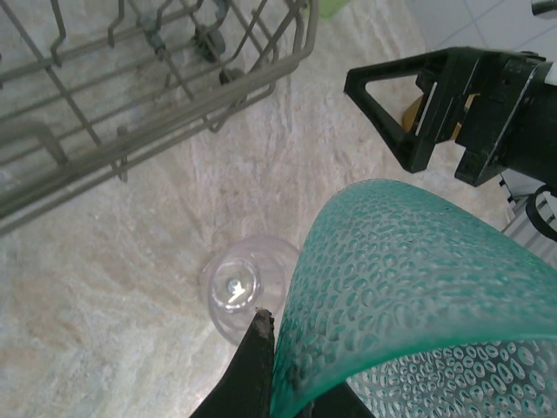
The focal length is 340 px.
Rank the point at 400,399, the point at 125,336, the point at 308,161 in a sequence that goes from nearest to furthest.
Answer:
the point at 400,399
the point at 125,336
the point at 308,161

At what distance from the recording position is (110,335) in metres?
0.285

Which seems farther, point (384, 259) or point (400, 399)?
point (400, 399)

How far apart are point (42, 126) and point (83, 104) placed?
0.126 feet

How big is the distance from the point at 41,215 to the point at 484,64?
0.323 metres

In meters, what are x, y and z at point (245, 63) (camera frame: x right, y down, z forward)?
(-0.034, -0.159, 0.367)

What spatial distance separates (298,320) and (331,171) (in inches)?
12.78

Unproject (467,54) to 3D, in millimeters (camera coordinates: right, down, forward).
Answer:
(89, -73, 158)

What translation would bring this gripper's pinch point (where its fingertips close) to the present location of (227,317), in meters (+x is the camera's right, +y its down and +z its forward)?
(-0.049, 0.068, 0.228)

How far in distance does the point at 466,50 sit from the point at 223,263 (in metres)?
0.252

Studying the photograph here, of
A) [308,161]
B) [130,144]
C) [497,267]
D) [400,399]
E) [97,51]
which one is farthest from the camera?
[308,161]

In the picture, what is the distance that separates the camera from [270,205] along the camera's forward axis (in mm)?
357

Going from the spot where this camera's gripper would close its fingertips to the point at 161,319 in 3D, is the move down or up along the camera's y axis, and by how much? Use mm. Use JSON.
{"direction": "down", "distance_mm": 63}

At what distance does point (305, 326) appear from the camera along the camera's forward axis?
0.261ft

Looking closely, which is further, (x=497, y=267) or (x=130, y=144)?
(x=130, y=144)

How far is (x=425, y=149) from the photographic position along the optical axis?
7.24 inches

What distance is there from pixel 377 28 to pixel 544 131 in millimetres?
350

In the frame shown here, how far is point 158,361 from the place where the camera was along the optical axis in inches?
11.67

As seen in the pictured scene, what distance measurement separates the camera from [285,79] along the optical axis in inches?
15.10

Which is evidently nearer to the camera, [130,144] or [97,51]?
[130,144]

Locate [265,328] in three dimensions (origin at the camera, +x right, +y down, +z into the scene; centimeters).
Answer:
(-0.3, 2.8, 8.1)

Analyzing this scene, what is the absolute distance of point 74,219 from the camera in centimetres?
28.6

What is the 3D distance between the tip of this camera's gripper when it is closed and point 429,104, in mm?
139

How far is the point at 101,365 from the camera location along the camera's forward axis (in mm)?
279

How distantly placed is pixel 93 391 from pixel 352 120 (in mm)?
378

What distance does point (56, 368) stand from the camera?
0.268 metres

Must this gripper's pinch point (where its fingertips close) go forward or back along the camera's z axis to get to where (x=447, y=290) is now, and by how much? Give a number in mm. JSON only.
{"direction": "back", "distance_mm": 35}
